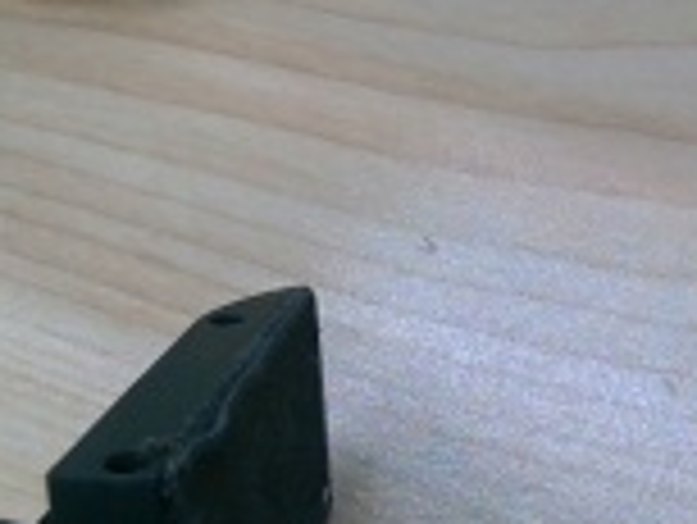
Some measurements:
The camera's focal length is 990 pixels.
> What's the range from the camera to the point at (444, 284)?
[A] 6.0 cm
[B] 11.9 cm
[B] 11.9 cm
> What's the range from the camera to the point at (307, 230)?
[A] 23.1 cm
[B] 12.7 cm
[B] 12.7 cm
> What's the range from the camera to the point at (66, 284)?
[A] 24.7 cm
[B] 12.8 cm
[B] 12.8 cm
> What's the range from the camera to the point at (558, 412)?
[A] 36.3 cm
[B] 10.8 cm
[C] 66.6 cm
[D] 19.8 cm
[B] 10.8 cm
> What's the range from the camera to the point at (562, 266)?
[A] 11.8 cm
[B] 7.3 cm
[A] 11.8 cm
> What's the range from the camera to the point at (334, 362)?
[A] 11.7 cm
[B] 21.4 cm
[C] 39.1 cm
[A] 11.7 cm
